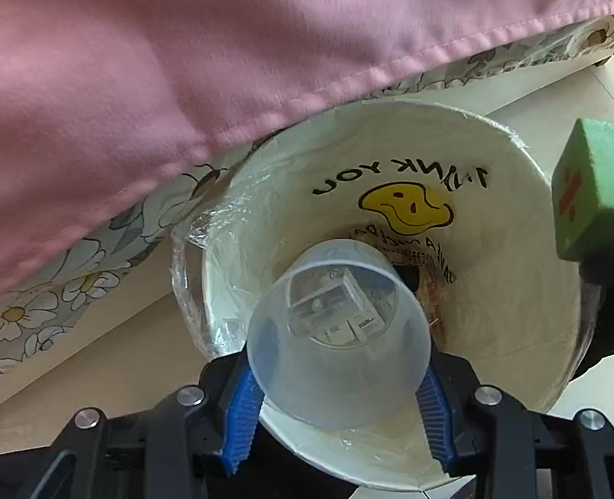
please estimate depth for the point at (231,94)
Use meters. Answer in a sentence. The distance from the camera to the point at (231,94) is 0.088 meters.
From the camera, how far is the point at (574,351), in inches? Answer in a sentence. The distance between the lens and the point at (574,351) is 6.8 inches.
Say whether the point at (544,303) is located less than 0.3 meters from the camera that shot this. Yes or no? Yes
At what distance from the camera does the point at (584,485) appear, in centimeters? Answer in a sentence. The z-distance from the camera to the point at (584,485) is 4.3 centimeters.
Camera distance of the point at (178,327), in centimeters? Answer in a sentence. The estimated depth of the point at (178,327) from the camera is 49.0 centimeters.
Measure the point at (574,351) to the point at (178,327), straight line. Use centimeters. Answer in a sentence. The real-world distance between the point at (574,351) and the point at (178,327) is approximately 47.4 centimeters.
